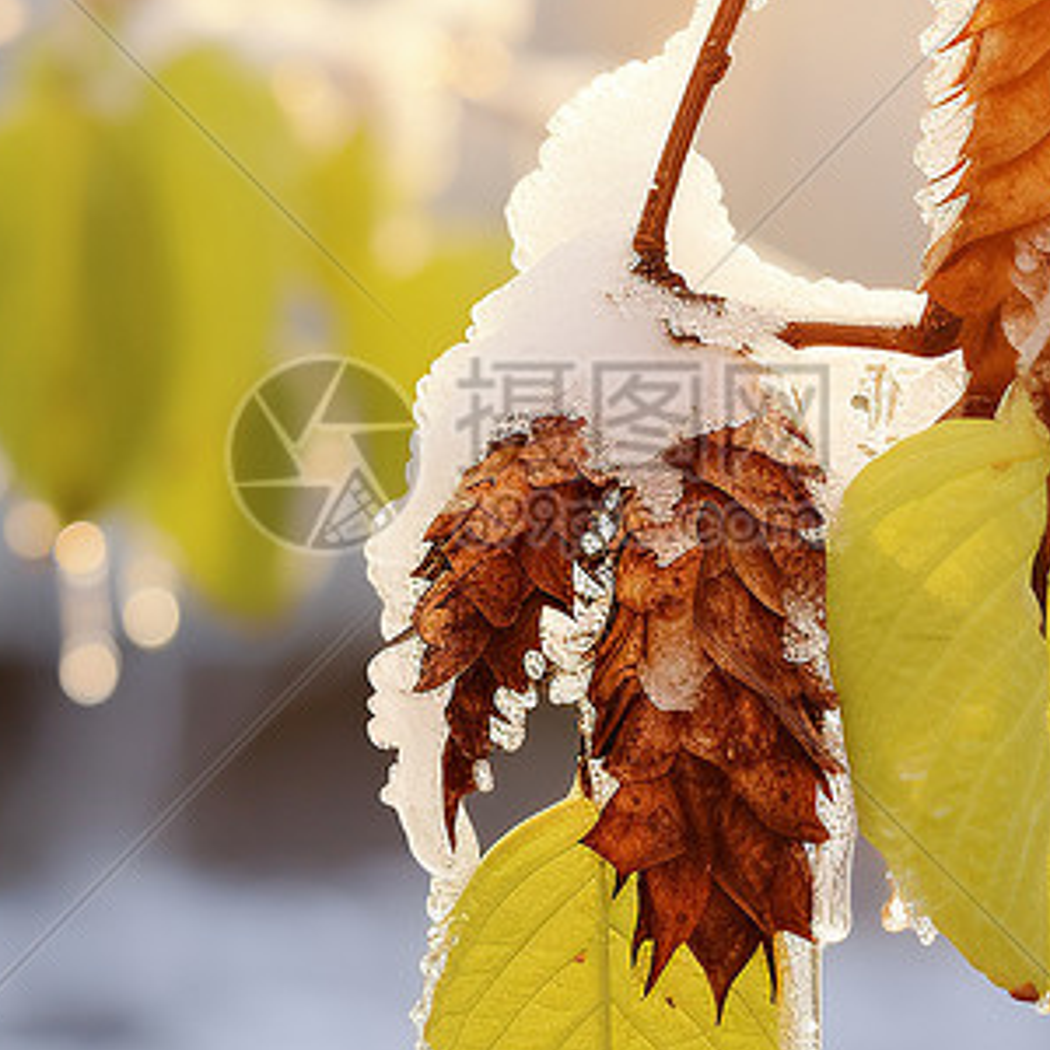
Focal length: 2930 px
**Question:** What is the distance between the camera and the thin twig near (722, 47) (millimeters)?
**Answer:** roughly 234 millimetres

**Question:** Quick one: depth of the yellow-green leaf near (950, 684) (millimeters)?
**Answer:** roughly 218 millimetres

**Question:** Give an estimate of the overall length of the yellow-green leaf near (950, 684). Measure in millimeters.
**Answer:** roughly 42 millimetres

